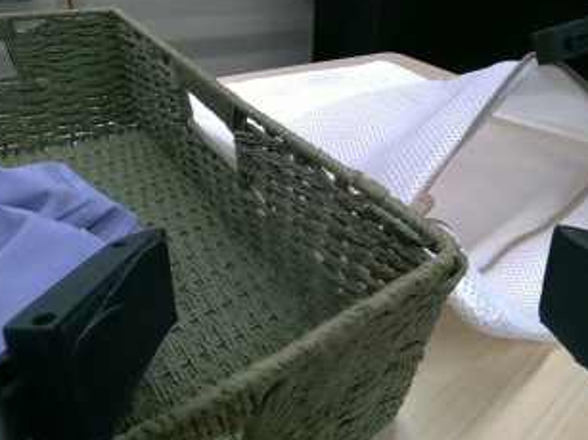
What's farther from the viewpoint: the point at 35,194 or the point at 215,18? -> the point at 215,18
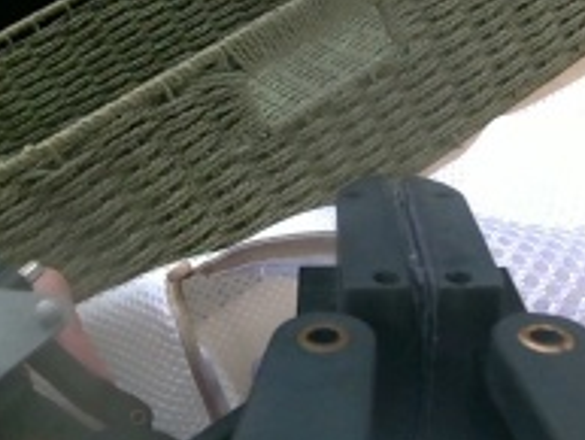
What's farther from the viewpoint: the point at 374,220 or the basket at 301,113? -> the basket at 301,113
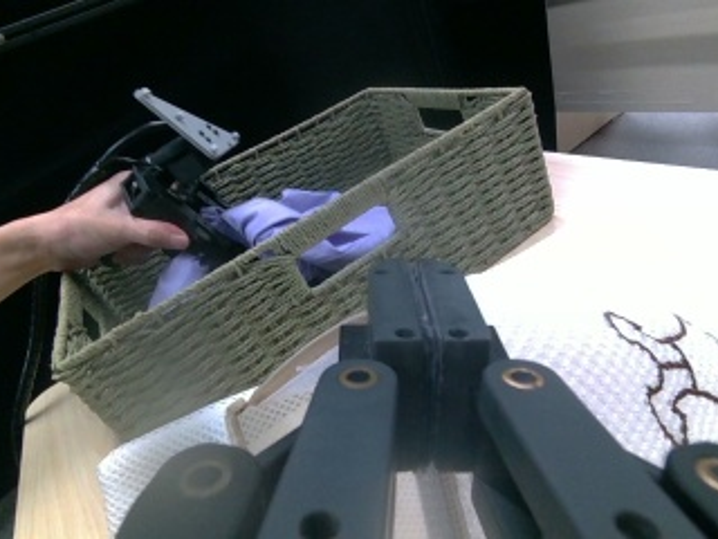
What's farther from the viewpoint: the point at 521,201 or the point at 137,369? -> the point at 521,201
